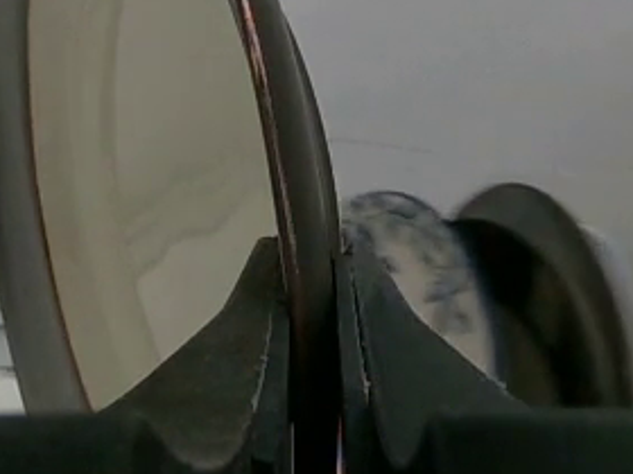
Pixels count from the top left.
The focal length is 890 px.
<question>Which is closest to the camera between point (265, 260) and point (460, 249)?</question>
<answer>Point (265, 260) is nearer the lens.</answer>
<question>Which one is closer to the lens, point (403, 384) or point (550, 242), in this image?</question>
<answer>It looks like point (403, 384) is nearer.</answer>
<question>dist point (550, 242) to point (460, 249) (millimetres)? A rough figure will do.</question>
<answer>I get 38 mm.</answer>
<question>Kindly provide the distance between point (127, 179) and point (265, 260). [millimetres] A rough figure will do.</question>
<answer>~103 mm</answer>
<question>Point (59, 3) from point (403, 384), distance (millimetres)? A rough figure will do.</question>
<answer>I get 172 mm.</answer>
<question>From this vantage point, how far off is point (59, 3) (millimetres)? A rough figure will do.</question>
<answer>About 224 mm from the camera.</answer>
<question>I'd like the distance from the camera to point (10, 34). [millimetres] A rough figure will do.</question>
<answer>Maybe 248 mm.</answer>
